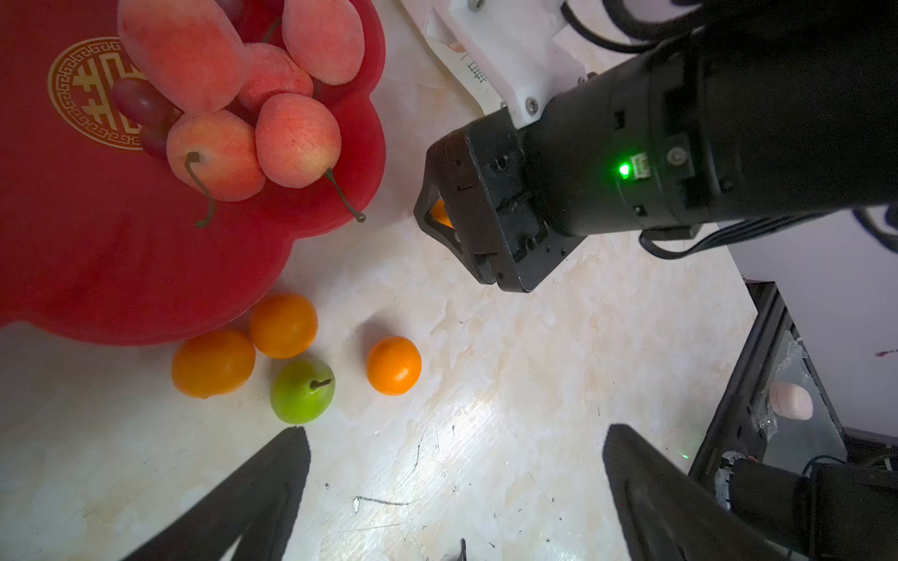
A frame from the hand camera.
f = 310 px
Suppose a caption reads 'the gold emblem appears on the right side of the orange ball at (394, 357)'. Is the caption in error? Yes
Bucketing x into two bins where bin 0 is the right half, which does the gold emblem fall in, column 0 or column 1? Column 1
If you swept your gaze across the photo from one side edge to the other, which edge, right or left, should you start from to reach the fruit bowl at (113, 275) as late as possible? Right
